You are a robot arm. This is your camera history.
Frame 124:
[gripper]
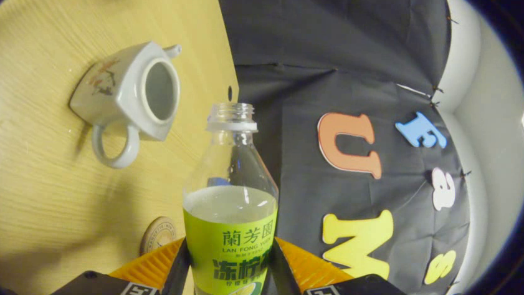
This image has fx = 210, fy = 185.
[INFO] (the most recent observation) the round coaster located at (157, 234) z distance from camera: 23.7cm
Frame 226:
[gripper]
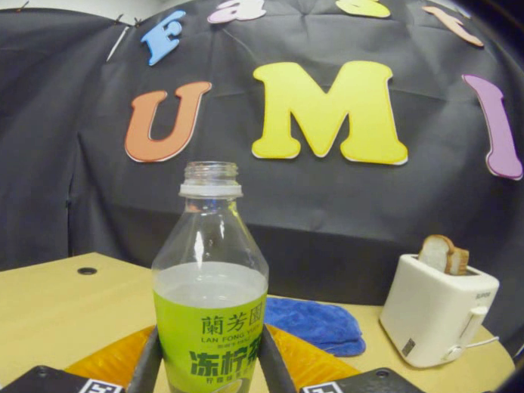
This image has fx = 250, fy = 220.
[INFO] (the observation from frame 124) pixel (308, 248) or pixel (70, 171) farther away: pixel (308, 248)
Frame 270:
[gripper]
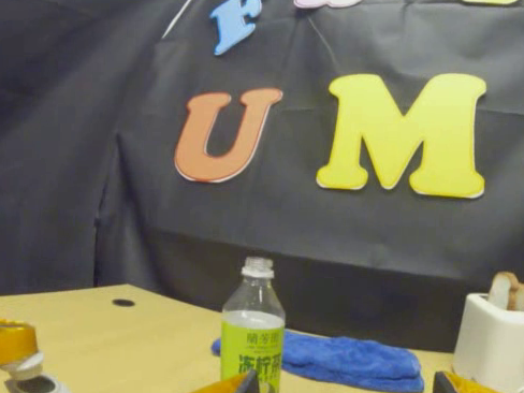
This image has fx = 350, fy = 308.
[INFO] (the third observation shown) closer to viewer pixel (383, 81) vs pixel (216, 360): pixel (216, 360)
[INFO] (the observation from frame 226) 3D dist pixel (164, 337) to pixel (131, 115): 90.9cm
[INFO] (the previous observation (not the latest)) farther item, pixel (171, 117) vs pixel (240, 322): pixel (171, 117)
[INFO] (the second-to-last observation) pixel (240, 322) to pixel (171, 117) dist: 74.8cm
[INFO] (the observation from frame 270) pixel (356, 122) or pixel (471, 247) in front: pixel (471, 247)
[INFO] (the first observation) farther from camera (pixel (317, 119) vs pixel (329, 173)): pixel (317, 119)
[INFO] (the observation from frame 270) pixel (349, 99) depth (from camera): 77.6cm
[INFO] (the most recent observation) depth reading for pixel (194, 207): 93.8cm
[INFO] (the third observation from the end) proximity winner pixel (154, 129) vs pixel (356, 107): pixel (154, 129)
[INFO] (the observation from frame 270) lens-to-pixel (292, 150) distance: 82.2cm
